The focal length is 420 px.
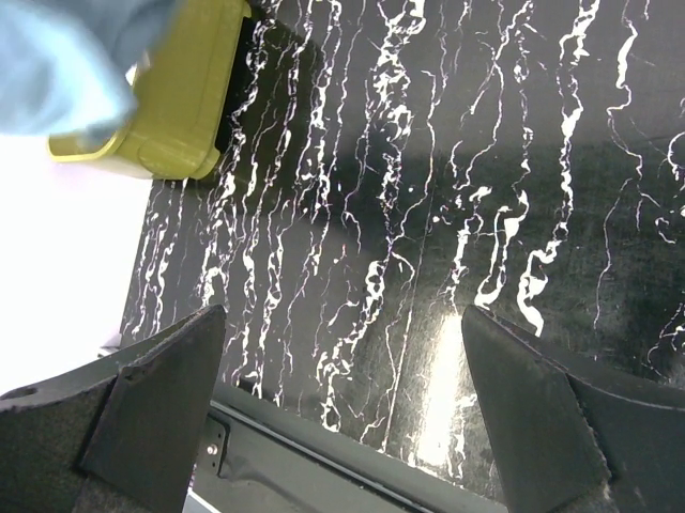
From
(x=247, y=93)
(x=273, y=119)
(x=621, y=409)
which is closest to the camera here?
(x=621, y=409)

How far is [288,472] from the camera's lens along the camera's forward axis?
507mm

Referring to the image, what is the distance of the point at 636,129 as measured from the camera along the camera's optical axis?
1.171ft

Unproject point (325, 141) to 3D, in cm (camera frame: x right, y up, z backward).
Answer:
(-2.8, 16.0, -56.1)

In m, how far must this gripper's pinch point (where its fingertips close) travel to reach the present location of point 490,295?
0.292

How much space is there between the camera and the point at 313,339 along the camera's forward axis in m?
0.520

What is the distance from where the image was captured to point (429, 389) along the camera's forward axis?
1.394 feet

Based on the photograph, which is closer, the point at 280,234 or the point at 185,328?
the point at 185,328

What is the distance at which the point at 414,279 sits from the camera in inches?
17.87

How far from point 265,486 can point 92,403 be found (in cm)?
52.2

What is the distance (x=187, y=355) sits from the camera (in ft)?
0.379

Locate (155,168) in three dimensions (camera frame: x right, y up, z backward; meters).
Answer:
(-0.295, 0.143, -0.643)

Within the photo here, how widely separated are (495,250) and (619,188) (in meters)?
0.116

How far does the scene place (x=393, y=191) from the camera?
0.488 m

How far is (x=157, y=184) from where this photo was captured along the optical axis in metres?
0.790

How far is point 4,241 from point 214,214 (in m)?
0.341

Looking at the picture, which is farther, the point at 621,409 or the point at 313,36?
the point at 313,36

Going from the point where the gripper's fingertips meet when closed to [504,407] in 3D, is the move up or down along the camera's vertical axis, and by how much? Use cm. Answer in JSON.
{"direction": "down", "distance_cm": 2.0}

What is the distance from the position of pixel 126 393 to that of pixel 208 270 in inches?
23.69

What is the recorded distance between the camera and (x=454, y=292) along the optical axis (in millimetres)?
427

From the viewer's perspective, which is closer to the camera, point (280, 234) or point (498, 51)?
point (498, 51)

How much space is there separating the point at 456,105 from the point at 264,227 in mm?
304

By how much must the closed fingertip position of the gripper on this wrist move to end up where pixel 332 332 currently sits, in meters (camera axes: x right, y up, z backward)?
(-0.016, -0.067, -0.356)

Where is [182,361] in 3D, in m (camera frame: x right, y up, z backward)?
(-0.044, -0.027, -0.112)

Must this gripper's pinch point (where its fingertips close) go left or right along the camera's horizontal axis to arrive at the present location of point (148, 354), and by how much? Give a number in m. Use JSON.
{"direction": "left", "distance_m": 0.045}

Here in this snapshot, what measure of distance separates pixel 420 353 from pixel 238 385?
28.1cm

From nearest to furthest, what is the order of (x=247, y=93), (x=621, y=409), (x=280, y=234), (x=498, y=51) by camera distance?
(x=621, y=409)
(x=498, y=51)
(x=280, y=234)
(x=247, y=93)
